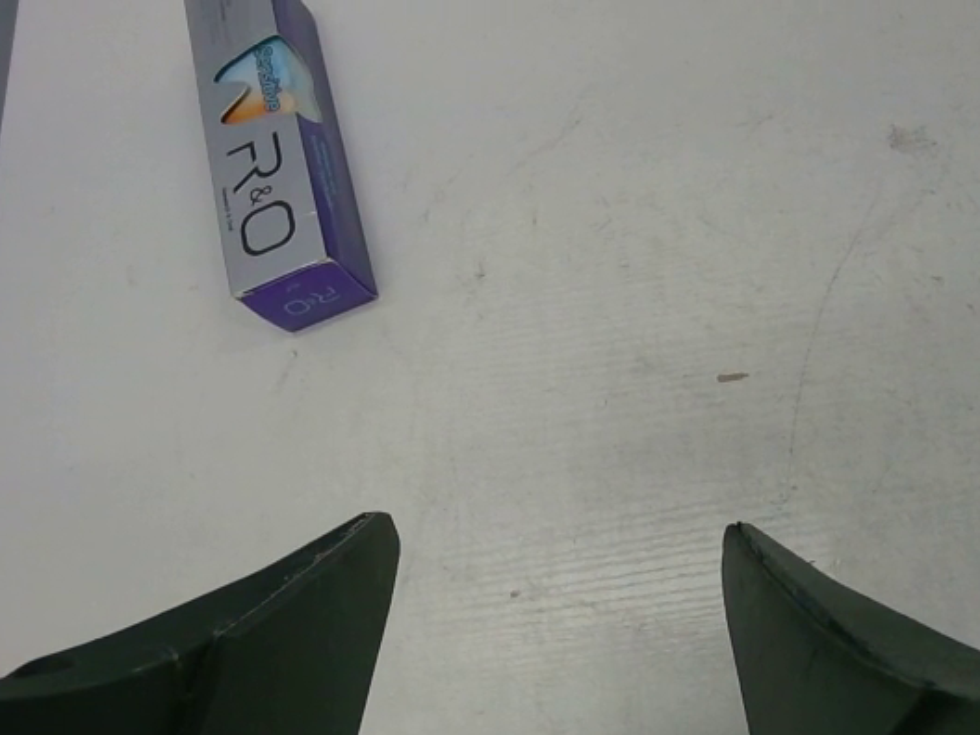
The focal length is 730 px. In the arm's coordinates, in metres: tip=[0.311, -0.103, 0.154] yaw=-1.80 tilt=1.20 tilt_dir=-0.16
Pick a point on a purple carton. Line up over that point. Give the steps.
Purple carton: at (294, 242)
Where the gripper would land: (640, 608)
Error right in the image ≈ -0.140 m
Error up in the image ≈ 0.149 m
Image right, in the arm's axes = (cos(yaw), sin(yaw)) = (cos(-1.80), sin(-1.80)) = (-0.227, -0.974)
Image up, in the arm's axes = (-sin(yaw), cos(yaw)) = (0.974, -0.227)
Move = error right × image right + error up × image up = -0.140 × (-0.227, -0.974) + 0.149 × (0.974, -0.227) = (0.177, 0.103) m
Goal = tip + move = (0.311, -0.103) + (0.177, 0.103) = (0.488, 0.000) m
Length of the move = √(0.177² + 0.103²) = 0.205 m
Lined up to begin with (within 0.02 m)? 0.205 ≥ 0.02, so no
